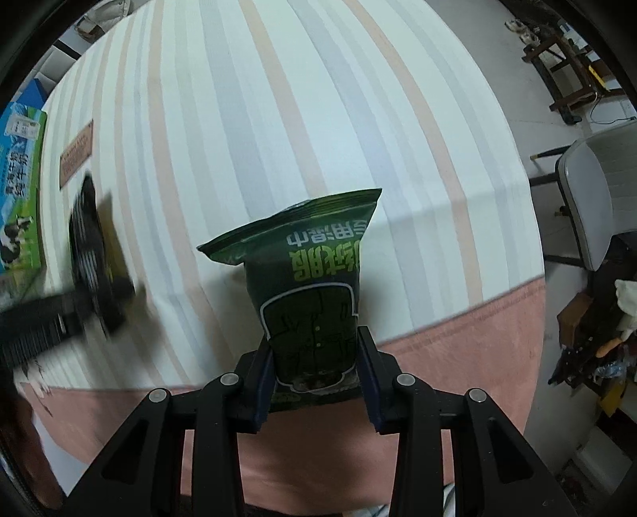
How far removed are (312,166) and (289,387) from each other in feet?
0.392

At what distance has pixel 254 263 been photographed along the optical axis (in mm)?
90

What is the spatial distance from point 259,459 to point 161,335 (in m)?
0.144

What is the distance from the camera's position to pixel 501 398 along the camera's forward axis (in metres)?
0.157

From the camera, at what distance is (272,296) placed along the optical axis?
90 millimetres

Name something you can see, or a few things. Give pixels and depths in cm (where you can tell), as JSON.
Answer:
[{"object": "grey chair", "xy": [597, 191]}, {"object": "pink table skirt", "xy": [458, 338], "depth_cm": 14.9}, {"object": "green snack packet", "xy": [314, 286], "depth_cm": 9.0}]

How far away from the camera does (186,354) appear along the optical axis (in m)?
0.159

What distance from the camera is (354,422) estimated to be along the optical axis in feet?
0.531

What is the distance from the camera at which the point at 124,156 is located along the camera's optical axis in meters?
0.138

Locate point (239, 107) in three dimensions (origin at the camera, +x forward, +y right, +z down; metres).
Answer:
(0.131, -0.051, -0.108)

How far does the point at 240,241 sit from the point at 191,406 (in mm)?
63

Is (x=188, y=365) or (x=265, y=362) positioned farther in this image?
(x=188, y=365)

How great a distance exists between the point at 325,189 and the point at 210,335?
0.122m

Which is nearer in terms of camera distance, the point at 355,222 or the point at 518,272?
the point at 355,222

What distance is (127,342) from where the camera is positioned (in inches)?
6.36

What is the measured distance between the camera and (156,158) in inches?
5.42

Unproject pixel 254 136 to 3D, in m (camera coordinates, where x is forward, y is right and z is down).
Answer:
(0.134, -0.039, -0.084)
